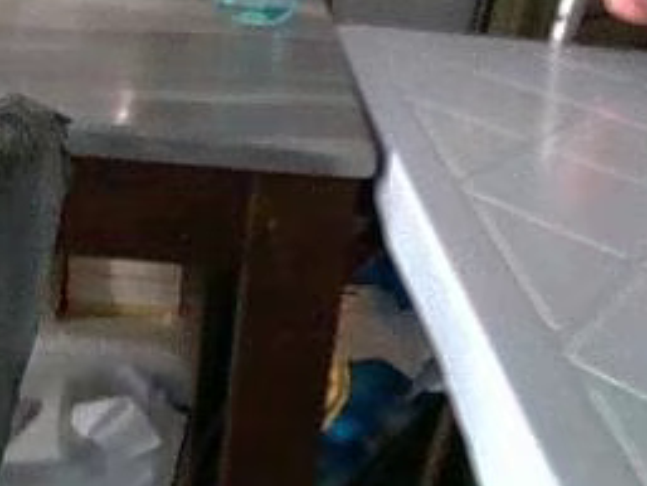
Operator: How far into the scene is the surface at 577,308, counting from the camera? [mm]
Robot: About 436 mm.
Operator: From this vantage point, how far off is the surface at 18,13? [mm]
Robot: About 770 mm.
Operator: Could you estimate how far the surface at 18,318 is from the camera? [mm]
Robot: About 89 mm.
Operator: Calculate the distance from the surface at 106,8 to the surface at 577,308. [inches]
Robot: About 20.7 in.
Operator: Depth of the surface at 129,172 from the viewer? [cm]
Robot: About 58.9 cm.
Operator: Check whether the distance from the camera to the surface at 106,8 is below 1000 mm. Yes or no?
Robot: Yes.
